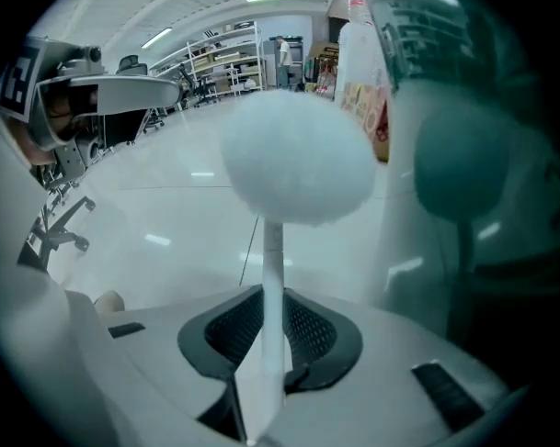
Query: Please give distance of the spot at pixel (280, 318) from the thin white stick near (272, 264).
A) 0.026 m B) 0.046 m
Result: B
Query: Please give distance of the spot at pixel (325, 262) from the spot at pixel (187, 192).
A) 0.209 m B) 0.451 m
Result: B
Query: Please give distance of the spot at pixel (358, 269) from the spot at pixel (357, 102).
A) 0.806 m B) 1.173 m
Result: A
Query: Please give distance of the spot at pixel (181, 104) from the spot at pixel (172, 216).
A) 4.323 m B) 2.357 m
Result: A
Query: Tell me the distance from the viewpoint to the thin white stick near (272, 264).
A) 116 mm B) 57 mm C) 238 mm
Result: A
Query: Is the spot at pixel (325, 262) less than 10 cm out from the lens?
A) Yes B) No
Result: B
